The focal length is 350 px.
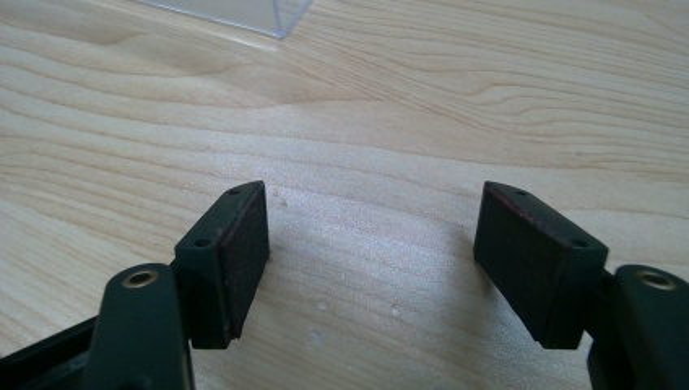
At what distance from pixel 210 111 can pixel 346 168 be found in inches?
2.23

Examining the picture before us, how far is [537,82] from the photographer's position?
0.138m

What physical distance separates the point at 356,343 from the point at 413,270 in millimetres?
26

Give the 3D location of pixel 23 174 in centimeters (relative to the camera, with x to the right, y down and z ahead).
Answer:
(-10.8, -0.7, 11.8)

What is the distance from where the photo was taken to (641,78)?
0.459 ft

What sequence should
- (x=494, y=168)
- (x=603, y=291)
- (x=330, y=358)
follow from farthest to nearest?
(x=494, y=168) > (x=330, y=358) > (x=603, y=291)

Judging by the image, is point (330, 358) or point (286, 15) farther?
point (286, 15)

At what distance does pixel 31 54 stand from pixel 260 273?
0.143 meters

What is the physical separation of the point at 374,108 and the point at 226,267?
0.286 ft

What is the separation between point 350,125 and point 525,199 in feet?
0.219

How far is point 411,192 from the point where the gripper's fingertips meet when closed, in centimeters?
1.6

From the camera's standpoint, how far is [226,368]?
3.55 inches

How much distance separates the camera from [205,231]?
68mm

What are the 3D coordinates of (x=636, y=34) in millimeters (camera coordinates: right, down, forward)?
(130, -70, 152)

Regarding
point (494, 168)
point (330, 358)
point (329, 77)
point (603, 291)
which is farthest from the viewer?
point (329, 77)

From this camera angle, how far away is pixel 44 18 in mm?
157

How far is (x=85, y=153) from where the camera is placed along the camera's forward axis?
12.2 cm

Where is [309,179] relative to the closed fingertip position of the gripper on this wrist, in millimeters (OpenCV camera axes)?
(-19, -9, 6)

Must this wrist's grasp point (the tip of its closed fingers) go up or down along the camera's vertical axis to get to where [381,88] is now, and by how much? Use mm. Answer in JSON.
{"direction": "up", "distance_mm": 45}

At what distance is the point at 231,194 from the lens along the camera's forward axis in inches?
3.35

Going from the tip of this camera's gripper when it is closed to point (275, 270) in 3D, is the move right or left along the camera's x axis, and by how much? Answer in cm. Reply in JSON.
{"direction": "left", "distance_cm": 2.8}

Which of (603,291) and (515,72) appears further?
(515,72)

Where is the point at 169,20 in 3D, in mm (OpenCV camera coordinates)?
(-77, -79, 156)

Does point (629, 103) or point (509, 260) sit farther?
point (629, 103)

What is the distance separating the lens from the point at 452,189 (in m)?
0.115

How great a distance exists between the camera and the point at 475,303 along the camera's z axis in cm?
9.8

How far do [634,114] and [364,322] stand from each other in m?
0.128
